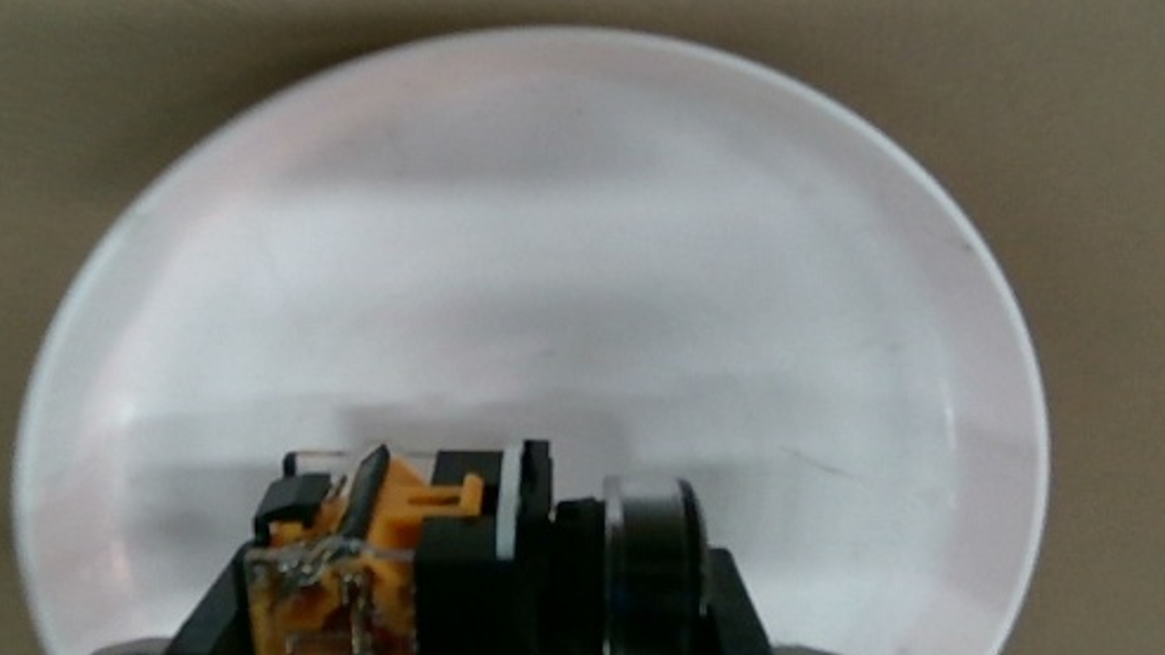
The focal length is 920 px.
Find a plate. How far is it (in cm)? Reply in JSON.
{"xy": [613, 244], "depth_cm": 16.8}
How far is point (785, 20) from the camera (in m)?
0.162
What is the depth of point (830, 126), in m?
0.154
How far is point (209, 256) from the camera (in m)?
0.159
